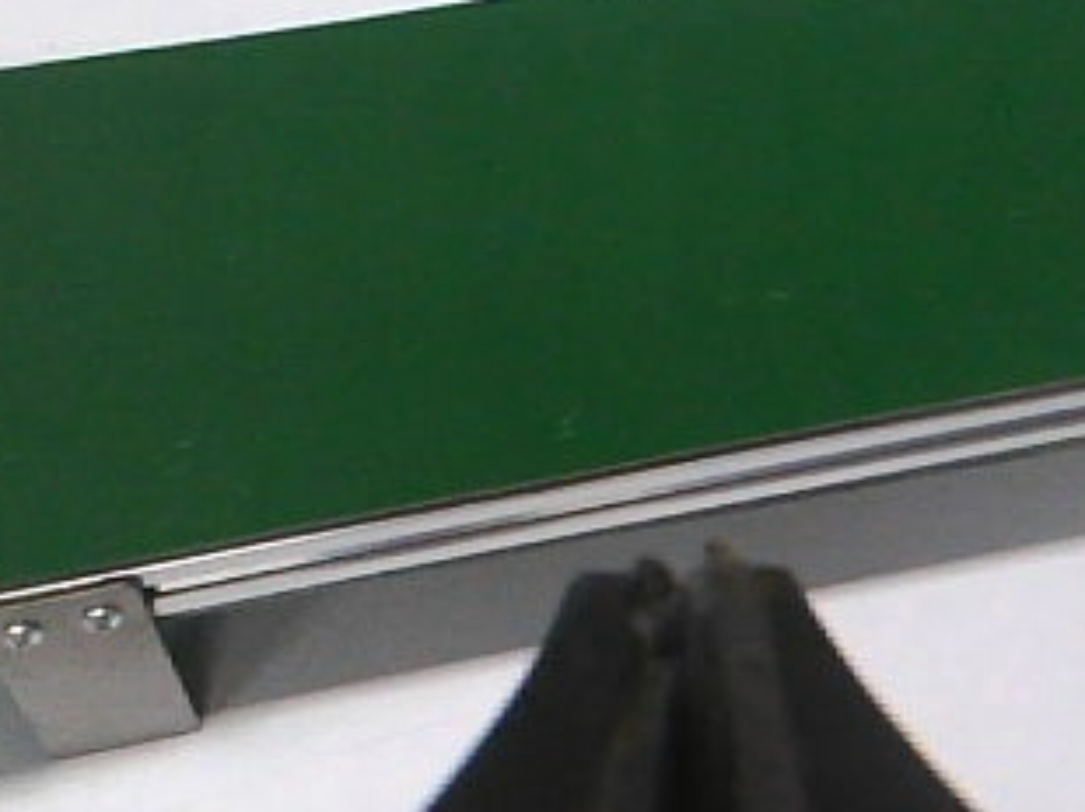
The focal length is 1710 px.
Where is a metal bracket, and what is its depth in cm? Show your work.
Pixel: (82, 656)
Edges: (3, 685), (164, 651)
Size in pixels = sqrt((164 - 3)^2 + (685 - 651)^2) = 165 px
Physical size ≈ 3.3 cm
Distance from the camera = focal length * physical size / size in pixels = 1710 * 3.3 / 165 = 34.2 cm
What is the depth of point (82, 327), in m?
0.380
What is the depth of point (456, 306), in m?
0.385
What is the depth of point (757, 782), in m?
0.089
